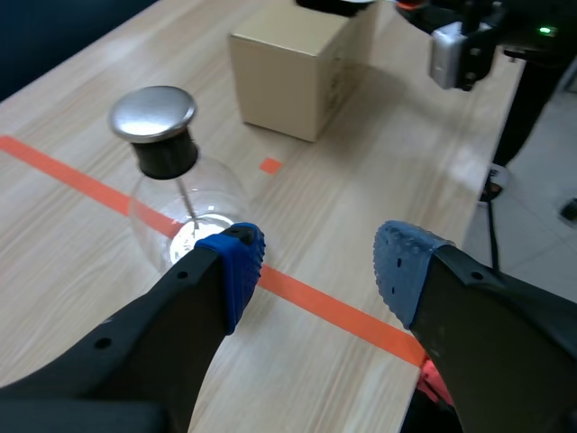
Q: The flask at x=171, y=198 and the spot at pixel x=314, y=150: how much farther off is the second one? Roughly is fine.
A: 15cm
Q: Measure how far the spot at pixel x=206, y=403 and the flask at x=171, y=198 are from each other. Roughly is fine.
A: 15cm
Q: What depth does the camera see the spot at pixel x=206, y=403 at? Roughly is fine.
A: 25cm
